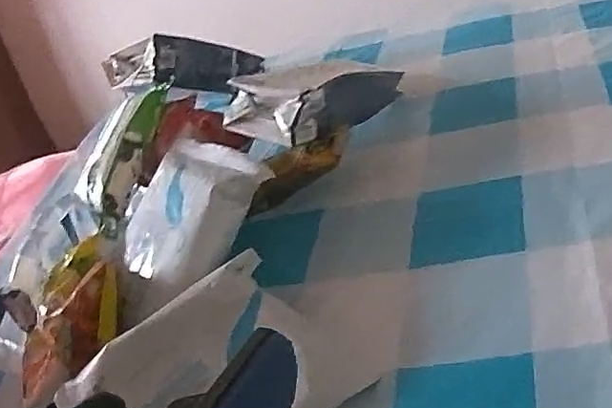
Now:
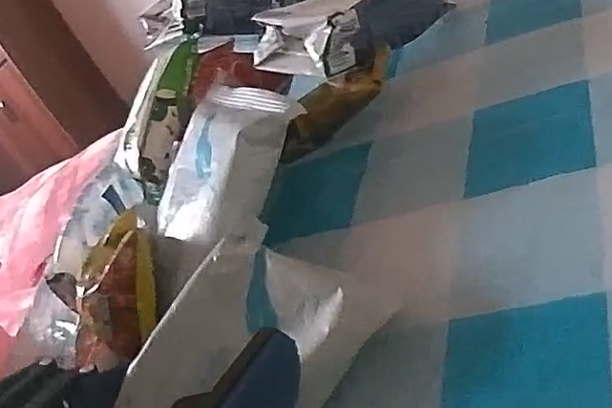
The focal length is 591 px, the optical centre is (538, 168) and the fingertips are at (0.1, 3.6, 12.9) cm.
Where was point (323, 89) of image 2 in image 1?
[283, 156]
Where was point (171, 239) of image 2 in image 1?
[135, 274]
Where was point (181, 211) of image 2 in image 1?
[149, 250]
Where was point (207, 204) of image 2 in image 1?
[176, 247]
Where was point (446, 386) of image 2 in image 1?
out of view
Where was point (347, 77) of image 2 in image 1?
[307, 149]
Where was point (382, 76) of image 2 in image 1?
[340, 152]
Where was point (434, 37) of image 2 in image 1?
[384, 121]
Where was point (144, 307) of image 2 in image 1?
[104, 335]
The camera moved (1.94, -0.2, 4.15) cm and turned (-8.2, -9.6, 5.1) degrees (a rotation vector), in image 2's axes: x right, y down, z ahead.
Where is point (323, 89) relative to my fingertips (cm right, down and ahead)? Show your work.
Same point in image 1: (283, 156)
Lens distortion: large, but it mostly cancels out here
Corrected for the turn = (283, 156) rotated by (8.2, 9.6, -5.1) degrees = (388, 91)
Shift in x = 388 - 323 = 65 px
Pixels from centre = 388 - 538 = -150 px
Depth = (focal length * move right - pixels from centre * move ahead) / shift = (591 * 1.94 - (-150) * 4.15) / 65 = (1146.54 - (-622.5)) / 65 = 1769.04 / 65 = 27.2 cm
Right of the camera: about -10.5 cm
Down from the camera: about -3.9 cm
Offset = (right, down, depth) - fingertips = (-10.5, -3.9, 27.2) - (0.1, 3.6, 12.9) = (-10.6, -7.5, 14.3) cm
Between the fingers? no
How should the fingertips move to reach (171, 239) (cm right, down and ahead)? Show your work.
Same point in image 1: (135, 274)
Lens distortion: too large to triangulate
Depth: about 23.9 cm
Right of the camera: about -17.4 cm
Down from the camera: about 3.3 cm
Offset = (right, down, depth) - fingertips = (-17.4, 3.3, 23.9) - (0.1, 3.6, 12.9) = (-17.5, -0.3, 11.0) cm
Between the fingers? no
